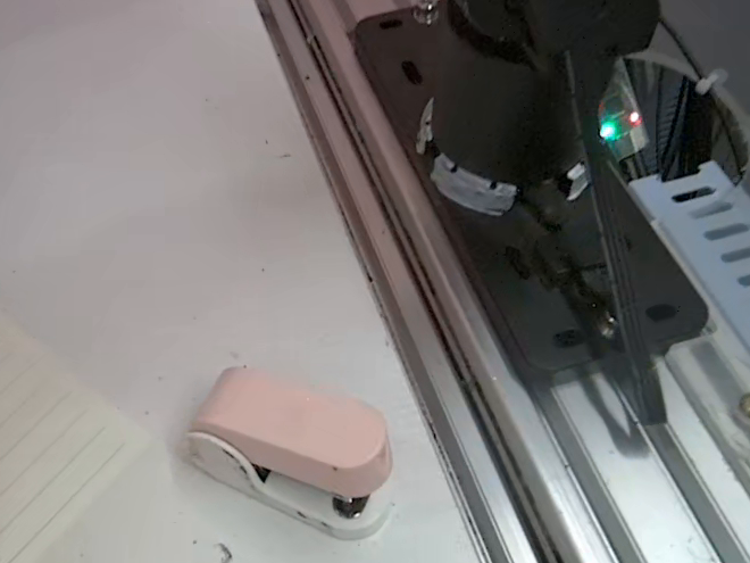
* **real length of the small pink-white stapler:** 59 mm
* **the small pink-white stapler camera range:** 221 mm
